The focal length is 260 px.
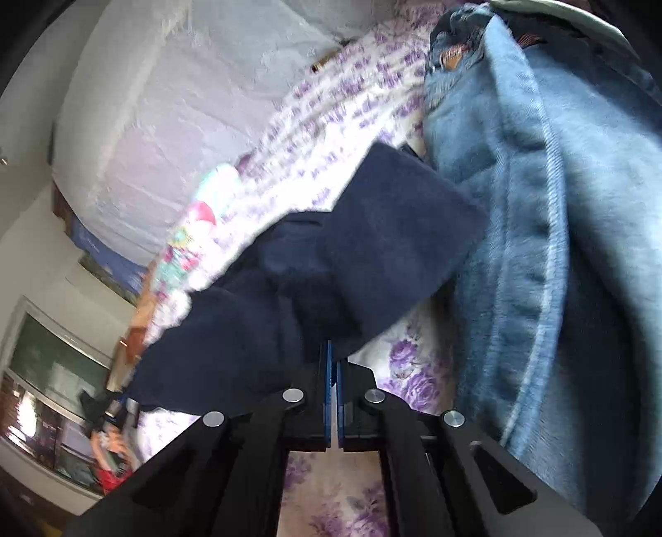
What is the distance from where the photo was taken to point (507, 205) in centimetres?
7.4

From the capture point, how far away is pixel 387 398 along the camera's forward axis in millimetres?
75

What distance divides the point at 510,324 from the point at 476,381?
2.4 centimetres

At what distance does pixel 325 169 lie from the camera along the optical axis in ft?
1.097

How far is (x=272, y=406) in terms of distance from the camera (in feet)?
0.234

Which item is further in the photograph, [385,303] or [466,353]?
[385,303]

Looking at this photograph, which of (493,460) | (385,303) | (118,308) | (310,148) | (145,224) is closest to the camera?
(493,460)

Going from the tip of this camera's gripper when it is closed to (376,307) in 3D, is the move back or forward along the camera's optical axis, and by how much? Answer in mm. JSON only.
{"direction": "back", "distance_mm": 22}

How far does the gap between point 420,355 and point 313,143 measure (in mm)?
486

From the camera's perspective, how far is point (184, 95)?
0.594m

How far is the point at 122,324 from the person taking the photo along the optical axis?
142.8 centimetres

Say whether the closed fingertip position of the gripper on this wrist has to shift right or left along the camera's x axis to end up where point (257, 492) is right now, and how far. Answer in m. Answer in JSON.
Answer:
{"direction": "left", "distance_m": 0.018}

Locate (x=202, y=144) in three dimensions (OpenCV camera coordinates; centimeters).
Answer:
(-48.7, -51.2, 76.7)

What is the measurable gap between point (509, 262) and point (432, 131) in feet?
0.354

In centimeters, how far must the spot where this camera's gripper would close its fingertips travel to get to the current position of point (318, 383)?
4.3

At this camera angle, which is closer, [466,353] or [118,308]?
[466,353]

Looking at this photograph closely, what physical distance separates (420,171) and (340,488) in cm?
16.5

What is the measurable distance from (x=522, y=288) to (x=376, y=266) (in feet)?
0.199

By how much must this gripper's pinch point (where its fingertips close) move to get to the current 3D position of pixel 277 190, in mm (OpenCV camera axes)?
(-102, -204, 315)

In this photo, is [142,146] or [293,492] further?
[142,146]

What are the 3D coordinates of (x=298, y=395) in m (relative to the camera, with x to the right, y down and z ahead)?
(-0.011, 0.038, 0.076)

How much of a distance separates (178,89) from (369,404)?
1019 mm

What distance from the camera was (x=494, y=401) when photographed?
64 mm

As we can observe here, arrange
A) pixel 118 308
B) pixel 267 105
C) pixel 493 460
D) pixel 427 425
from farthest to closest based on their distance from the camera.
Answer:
pixel 118 308 > pixel 267 105 > pixel 427 425 > pixel 493 460

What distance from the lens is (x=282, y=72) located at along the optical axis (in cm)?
54.2

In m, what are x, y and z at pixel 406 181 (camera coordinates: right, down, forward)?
(0.033, -0.045, 0.105)

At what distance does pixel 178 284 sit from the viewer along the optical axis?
0.721 metres
